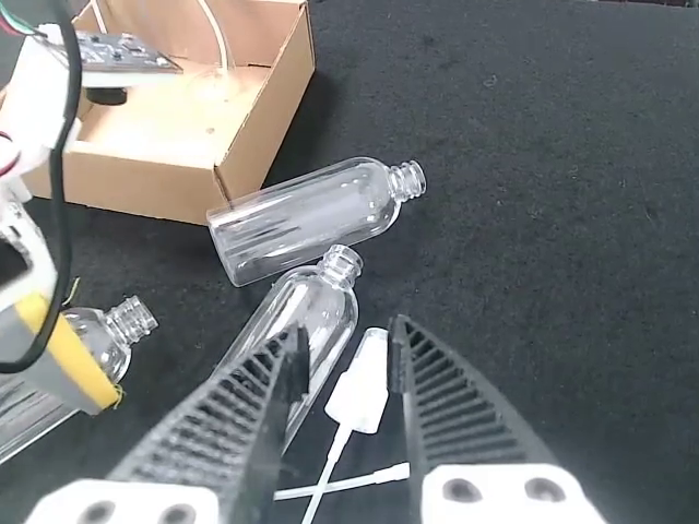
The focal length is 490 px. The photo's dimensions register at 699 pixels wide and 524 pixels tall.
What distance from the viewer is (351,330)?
22.4 centimetres

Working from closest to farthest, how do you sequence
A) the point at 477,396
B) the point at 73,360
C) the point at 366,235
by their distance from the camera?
1. the point at 477,396
2. the point at 73,360
3. the point at 366,235

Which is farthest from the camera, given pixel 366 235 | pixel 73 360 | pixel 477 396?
pixel 366 235

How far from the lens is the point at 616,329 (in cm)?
22.6

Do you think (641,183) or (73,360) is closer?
(73,360)

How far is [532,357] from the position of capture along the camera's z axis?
8.74 inches

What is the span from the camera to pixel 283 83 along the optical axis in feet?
0.926

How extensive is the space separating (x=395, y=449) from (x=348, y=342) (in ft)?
0.170

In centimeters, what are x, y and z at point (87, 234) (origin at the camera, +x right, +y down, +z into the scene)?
(-15.1, -1.6, 27.6)

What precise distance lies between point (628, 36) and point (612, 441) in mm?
271

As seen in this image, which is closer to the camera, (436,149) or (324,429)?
(324,429)

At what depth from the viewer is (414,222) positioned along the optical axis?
265 mm

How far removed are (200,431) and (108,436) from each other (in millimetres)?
155

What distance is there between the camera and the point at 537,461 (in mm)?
84

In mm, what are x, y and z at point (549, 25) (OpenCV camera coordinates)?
(133, -165, 343)

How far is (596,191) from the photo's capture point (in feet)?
0.876

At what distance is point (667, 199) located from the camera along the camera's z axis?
261 mm

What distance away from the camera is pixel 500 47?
335mm

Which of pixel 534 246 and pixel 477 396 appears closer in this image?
pixel 477 396

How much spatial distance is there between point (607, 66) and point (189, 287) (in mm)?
291

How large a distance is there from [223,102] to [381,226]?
0.152m

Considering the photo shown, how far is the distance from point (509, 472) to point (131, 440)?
0.190 metres

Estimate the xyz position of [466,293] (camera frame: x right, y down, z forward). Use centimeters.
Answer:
(5.3, 1.5, 24.1)
